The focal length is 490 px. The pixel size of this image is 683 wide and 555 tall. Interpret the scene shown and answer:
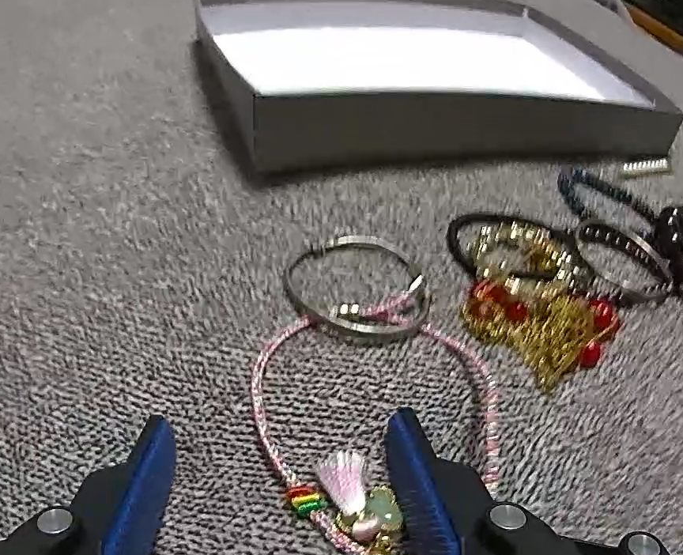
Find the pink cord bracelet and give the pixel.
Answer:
[272,400]

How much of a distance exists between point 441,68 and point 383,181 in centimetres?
15.5

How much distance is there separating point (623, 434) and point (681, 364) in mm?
53

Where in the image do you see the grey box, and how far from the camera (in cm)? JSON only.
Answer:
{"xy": [442, 131], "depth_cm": 20.2}

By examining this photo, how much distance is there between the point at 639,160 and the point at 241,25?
279 millimetres

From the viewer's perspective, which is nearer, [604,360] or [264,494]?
[264,494]

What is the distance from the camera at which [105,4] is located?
0.371m

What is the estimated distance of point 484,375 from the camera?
0.440 ft

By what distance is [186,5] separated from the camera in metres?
0.366

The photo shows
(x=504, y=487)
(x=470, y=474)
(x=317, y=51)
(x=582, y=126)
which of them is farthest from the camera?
(x=317, y=51)

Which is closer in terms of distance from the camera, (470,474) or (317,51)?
(470,474)

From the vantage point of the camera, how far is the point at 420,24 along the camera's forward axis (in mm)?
354

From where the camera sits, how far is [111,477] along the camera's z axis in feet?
0.266

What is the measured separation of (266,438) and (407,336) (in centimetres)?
5.4

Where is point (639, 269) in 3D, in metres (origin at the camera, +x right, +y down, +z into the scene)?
(0.132, -0.005, 0.186)

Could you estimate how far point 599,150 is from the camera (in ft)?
0.816

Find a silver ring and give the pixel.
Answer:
(355, 289)

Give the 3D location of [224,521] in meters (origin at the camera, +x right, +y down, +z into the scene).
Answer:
(-0.025, 0.055, 0.098)

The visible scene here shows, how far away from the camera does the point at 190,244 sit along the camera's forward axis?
0.164 meters

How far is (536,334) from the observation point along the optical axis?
0.485 feet
